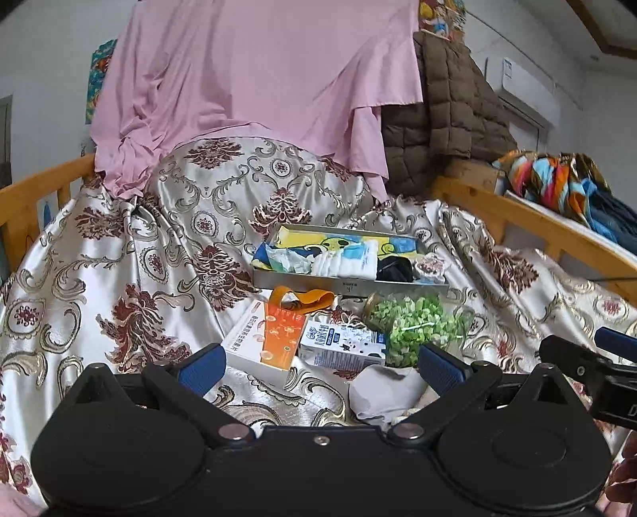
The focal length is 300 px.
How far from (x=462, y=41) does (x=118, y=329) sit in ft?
6.288

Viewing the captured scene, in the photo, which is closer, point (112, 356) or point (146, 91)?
point (112, 356)

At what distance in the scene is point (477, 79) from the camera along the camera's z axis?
86.1 cm

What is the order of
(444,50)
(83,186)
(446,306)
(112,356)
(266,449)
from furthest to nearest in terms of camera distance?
(444,50) > (83,186) > (446,306) > (112,356) > (266,449)

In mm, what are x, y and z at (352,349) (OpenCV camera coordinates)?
(38, 94, 364)

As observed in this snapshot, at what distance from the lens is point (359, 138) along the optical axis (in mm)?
889

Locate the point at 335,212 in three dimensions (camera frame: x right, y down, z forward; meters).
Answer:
(0.033, -0.165, 0.775)

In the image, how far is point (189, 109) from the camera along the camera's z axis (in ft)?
2.999

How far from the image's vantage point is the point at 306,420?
23.3 cm

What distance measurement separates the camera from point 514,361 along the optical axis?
1.226ft

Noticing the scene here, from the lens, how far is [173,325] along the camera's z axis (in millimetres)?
341

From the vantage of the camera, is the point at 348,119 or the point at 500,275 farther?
the point at 348,119

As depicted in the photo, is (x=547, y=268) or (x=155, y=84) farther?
(x=155, y=84)

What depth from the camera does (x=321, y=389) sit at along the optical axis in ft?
1.004

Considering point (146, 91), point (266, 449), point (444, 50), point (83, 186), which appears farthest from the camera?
point (146, 91)

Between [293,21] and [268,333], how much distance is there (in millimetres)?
1224

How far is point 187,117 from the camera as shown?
0.918 metres

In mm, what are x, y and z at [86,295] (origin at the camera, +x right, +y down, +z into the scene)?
(-269, 23, 261)

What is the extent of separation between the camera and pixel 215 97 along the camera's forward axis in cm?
91.6

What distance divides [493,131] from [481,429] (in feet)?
3.748

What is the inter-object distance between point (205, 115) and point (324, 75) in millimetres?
499

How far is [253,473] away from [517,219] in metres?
0.800

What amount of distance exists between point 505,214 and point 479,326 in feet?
1.362
